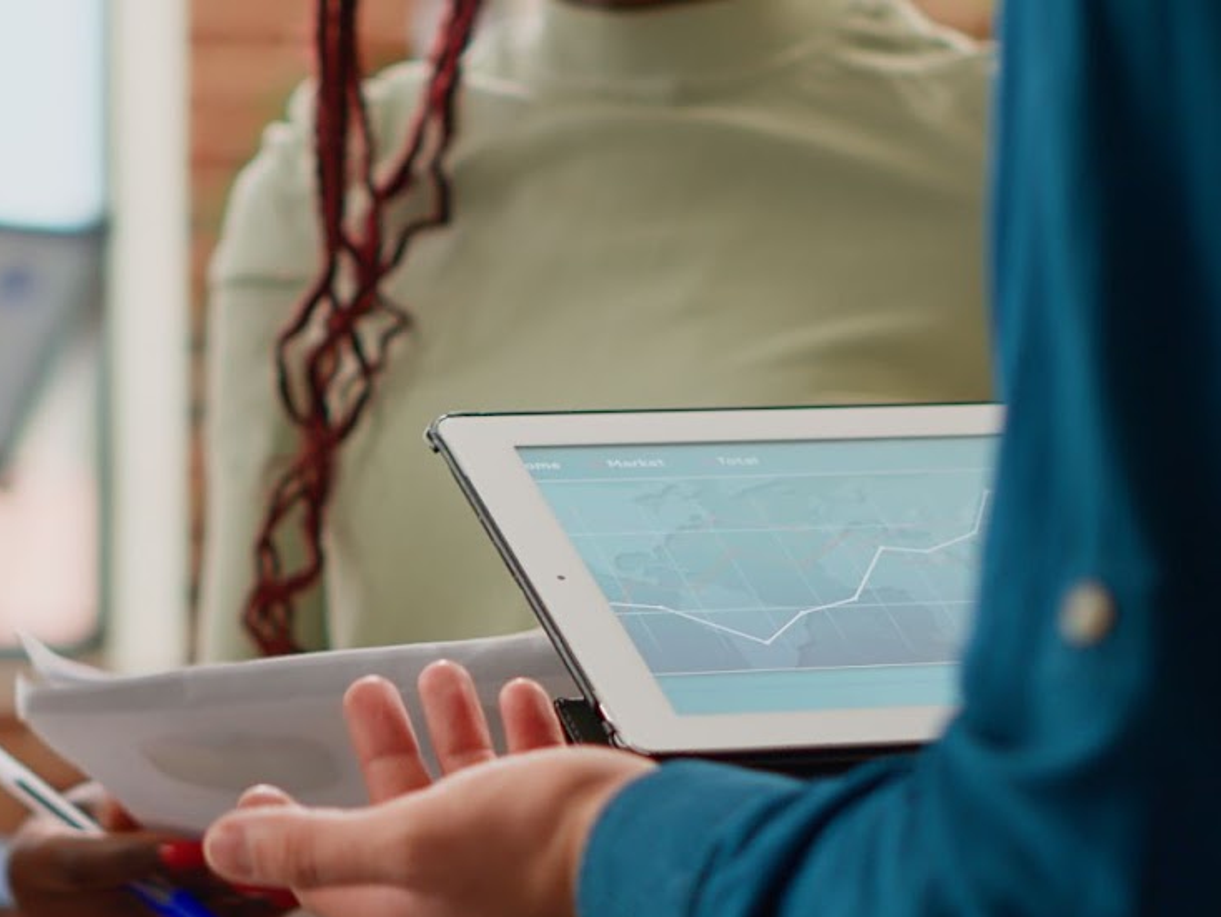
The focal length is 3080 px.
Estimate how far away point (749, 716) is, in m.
0.94
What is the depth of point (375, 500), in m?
1.30
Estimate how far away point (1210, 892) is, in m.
0.73
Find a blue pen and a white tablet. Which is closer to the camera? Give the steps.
Blue pen: at (85, 822), depth ≈ 120.0 cm
White tablet: at (746, 566), depth ≈ 99.0 cm
Comparison: 99.0 < 120.0
Closer to the camera: white tablet
